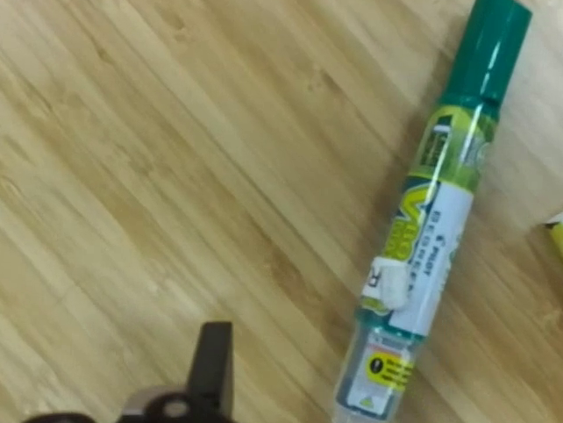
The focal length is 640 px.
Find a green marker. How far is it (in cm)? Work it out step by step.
Pixel: (431, 212)
Opposite edges: (398, 204), (464, 227)
Size in the image = √((464 - 398)² + (227 - 204)²) = 70 px
Physical size ≈ 1.9 cm
Depth = focal length × physical size / size in the image = 640 × 1.9 / 70 = 17.4 cm
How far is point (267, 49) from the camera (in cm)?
19.7
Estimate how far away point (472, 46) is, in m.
0.184
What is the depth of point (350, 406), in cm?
18.2
